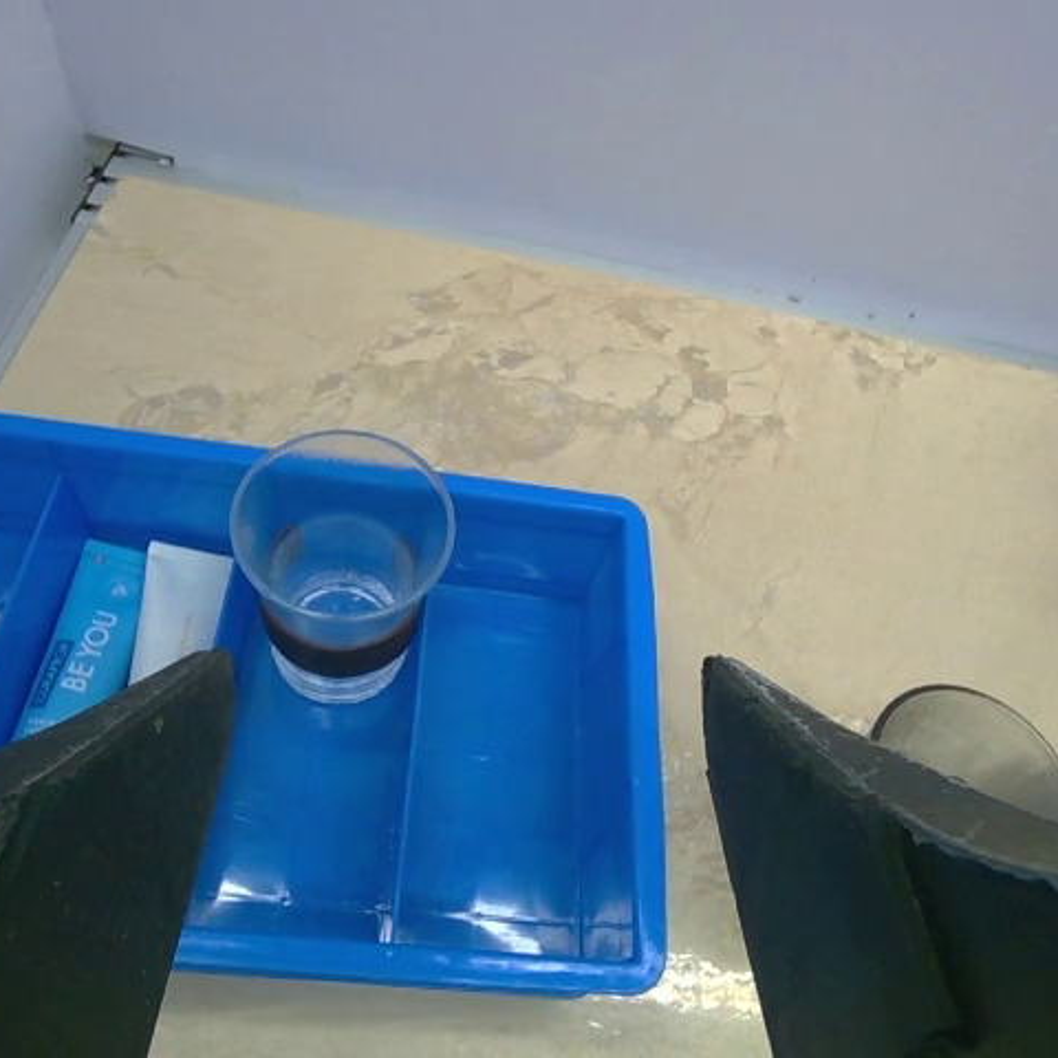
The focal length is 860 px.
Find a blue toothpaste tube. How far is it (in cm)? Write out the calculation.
Position in the image: (84, 671)
Edge pixels: (53, 636), (129, 664)
Size in the image = sqrt((129 - 53)^2 + (664 - 636)^2) = 81 px
True size: about 3.5 cm
Distance from the camera = focal length * true size / size in the image = 860 * 3.5 / 81 = 37.2 cm
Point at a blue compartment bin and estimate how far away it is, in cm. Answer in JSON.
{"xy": [450, 832], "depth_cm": 37.5}
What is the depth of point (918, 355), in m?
0.598
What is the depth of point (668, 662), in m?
0.440
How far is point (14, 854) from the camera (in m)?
0.082
